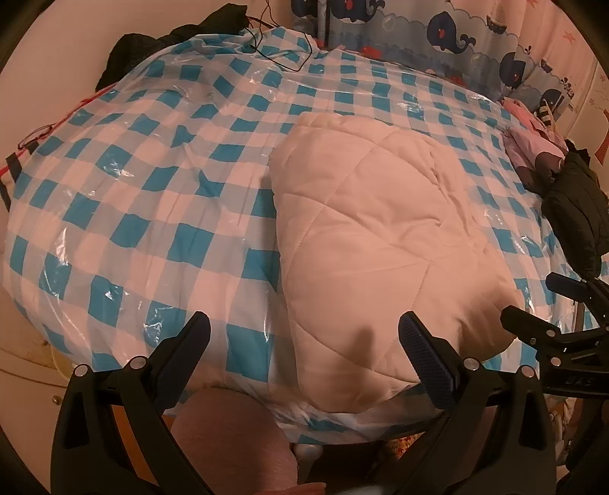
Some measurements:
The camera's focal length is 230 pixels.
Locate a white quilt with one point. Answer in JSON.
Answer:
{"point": [381, 243]}
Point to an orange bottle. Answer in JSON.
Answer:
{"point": null}
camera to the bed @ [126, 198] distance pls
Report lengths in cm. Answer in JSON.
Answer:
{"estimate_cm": 30.0}
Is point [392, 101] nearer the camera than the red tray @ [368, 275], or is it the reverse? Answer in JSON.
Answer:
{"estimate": null}
